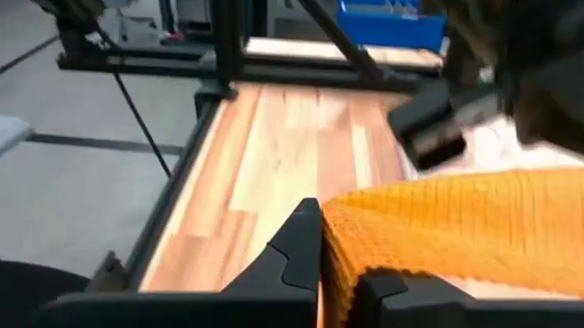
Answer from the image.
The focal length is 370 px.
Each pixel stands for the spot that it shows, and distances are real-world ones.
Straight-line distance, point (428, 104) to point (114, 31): 292 centimeters.
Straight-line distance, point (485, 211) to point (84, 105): 227 centimeters.
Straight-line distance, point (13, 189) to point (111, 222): 49 centimeters.
